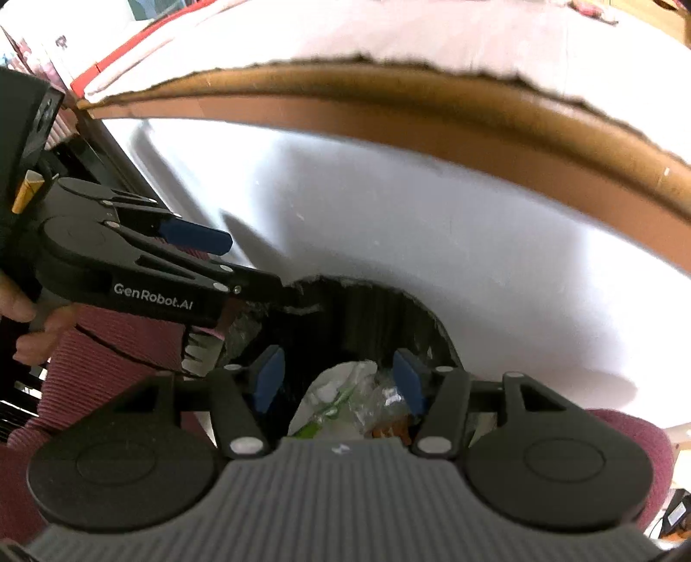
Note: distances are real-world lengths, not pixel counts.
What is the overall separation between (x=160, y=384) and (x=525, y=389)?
0.334 feet

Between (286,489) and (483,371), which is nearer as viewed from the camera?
(286,489)

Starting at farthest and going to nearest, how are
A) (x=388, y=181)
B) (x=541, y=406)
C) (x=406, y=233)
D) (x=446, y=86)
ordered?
(x=406, y=233)
(x=388, y=181)
(x=446, y=86)
(x=541, y=406)

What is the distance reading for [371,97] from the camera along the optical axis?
0.158 m

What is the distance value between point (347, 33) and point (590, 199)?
0.559ft

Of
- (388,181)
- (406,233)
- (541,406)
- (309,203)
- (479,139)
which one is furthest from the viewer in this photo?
(309,203)

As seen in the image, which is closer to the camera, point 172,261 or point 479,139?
point 172,261

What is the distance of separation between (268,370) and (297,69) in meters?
0.165

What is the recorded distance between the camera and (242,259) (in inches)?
30.51

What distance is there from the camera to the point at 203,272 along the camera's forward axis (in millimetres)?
142

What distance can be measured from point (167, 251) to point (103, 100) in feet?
1.318

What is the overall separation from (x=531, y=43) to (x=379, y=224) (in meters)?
0.227

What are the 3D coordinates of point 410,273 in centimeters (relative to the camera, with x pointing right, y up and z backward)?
(7.9, 0.3, -36.3)

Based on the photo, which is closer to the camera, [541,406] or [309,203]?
[541,406]

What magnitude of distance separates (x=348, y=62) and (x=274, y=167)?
219mm

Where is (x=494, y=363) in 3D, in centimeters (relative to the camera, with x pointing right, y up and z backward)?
(21.8, -12.5, -41.0)

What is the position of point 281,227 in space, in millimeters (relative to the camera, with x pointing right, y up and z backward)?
(-90, 73, -476)

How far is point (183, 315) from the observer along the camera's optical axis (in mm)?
120

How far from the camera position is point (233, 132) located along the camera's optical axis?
328mm

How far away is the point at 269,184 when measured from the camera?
388 millimetres

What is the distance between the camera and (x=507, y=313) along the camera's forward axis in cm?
30.9

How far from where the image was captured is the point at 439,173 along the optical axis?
0.222 m

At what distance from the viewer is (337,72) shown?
0.150m
